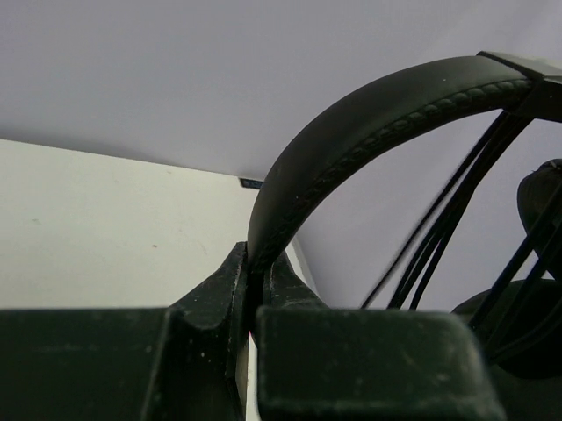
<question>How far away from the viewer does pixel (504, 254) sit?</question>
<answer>25.2 in.</answer>
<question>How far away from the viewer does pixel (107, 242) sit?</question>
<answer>25.2 in.</answer>
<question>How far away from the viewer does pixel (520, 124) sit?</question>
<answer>4.4 in.</answer>
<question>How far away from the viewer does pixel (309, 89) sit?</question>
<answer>30.4 in.</answer>
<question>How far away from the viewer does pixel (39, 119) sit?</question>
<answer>24.5 in.</answer>
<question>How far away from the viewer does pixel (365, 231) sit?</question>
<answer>34.2 in.</answer>
